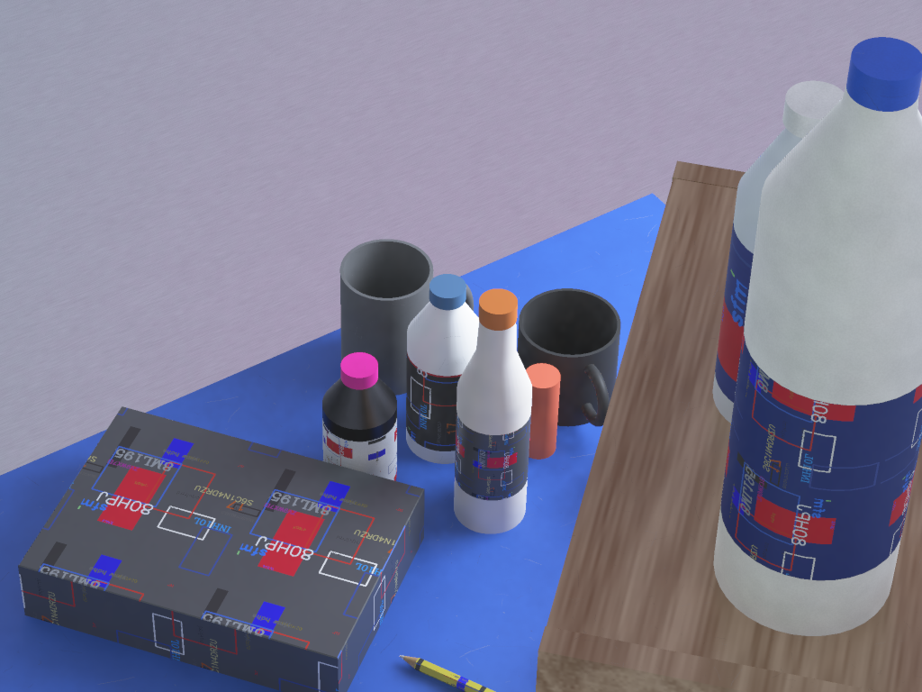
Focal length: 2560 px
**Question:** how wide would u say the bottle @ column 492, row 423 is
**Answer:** 0.2 feet

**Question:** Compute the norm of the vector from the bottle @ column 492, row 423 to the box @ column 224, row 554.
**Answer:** 0.8 feet

